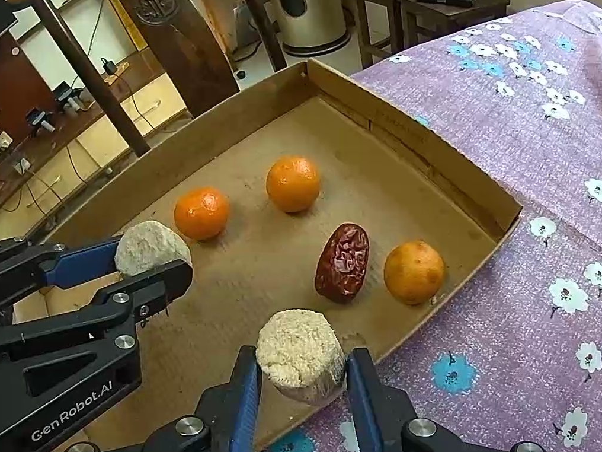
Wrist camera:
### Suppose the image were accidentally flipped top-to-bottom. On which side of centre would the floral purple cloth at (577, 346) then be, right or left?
Right.

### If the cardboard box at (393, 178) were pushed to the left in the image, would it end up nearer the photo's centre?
Yes.

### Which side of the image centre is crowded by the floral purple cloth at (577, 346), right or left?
Right.

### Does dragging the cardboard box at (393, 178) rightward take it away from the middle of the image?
Yes.

